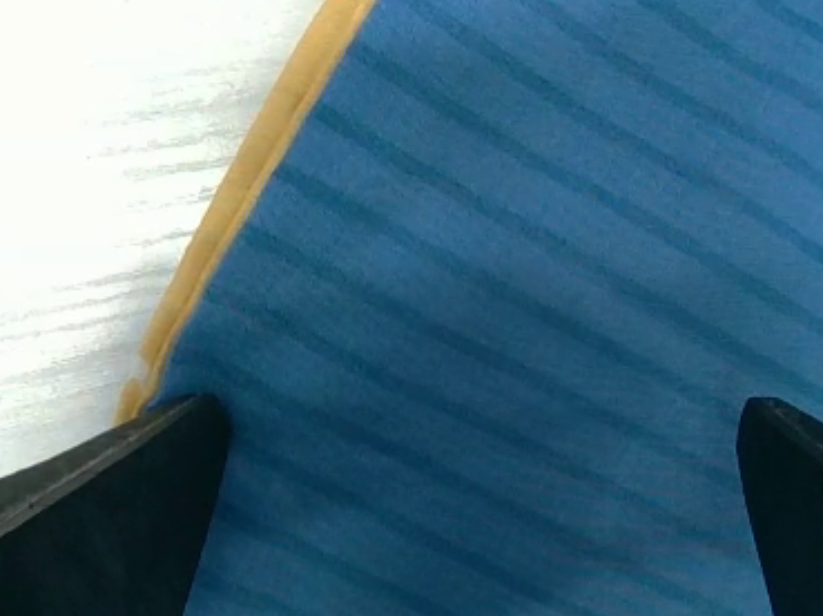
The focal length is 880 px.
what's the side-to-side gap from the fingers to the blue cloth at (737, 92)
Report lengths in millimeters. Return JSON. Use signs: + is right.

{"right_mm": 46}

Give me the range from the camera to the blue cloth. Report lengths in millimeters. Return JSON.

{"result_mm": 157}

